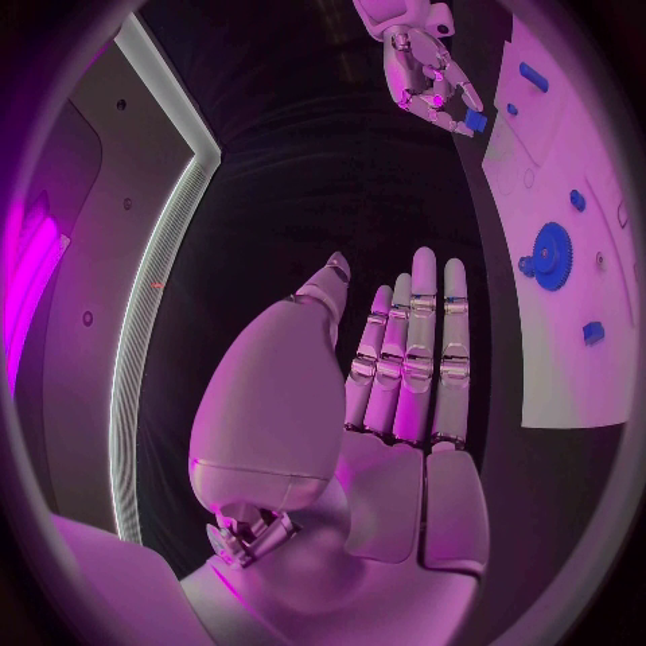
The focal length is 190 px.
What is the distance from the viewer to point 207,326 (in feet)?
2.094

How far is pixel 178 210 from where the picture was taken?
2.957 feet

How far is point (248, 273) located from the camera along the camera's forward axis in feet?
1.947

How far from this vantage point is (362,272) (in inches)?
17.94

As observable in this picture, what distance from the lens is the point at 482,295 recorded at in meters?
0.273

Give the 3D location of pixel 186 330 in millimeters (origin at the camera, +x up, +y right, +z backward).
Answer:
(-25, -641, -695)

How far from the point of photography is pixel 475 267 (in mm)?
297

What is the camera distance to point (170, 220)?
2.853 ft

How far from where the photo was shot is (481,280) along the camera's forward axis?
0.925 feet

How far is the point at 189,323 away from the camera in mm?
693

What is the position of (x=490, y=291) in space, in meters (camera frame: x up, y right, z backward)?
(0.048, 0.304, -0.258)
